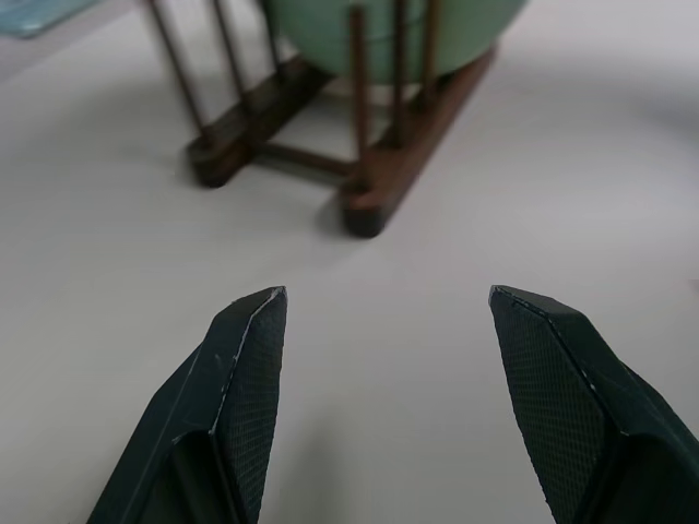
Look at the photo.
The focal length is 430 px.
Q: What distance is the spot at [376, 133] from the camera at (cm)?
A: around 26.0 cm
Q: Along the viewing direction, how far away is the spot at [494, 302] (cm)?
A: around 10.5 cm
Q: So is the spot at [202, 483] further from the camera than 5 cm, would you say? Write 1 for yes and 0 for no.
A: 1
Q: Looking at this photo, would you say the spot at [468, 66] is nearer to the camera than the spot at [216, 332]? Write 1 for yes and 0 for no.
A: 0
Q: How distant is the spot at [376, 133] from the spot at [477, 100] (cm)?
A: around 7.9 cm
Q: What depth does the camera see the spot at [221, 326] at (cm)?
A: around 7.7 cm
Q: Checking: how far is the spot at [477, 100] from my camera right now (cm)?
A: around 28.5 cm
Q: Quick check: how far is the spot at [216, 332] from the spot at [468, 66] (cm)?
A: around 26.7 cm
